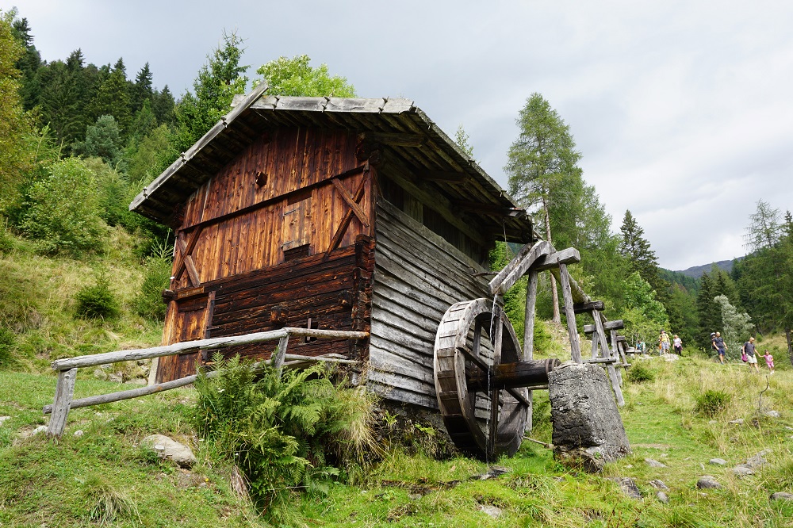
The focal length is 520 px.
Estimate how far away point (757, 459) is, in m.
6.50
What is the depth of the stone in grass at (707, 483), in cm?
566.4
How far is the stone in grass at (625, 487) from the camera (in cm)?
566.8
